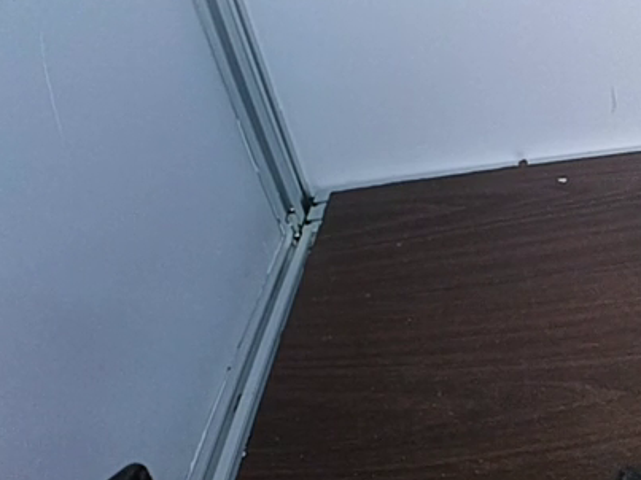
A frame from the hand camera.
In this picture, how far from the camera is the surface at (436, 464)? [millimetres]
About 237 millimetres.

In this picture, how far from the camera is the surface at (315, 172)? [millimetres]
About 513 millimetres.

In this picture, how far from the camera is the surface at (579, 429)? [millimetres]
About 224 millimetres.

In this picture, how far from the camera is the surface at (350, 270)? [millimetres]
About 383 millimetres.

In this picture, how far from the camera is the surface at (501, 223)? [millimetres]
About 373 millimetres.

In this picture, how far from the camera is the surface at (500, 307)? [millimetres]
About 307 millimetres.

